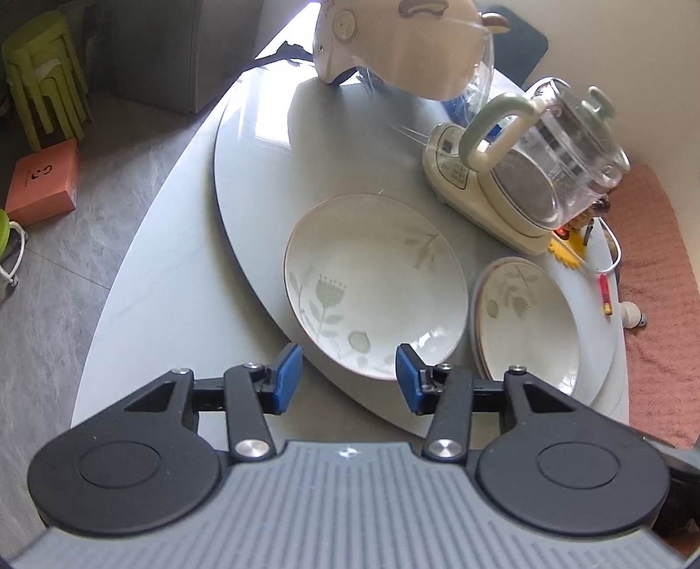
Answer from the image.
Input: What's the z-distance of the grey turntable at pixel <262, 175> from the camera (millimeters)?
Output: It's about 338 millimeters away.
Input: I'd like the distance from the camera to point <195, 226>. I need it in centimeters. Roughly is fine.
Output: 30 centimeters from the camera.
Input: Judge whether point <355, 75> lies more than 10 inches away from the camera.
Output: Yes.
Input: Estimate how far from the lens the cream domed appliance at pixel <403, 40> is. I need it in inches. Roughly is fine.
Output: It's roughly 12 inches from the lens.
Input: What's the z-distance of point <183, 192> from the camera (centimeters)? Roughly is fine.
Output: I'd estimate 31 centimeters.
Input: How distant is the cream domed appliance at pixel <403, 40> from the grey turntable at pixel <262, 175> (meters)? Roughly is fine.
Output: 0.23 meters or so.
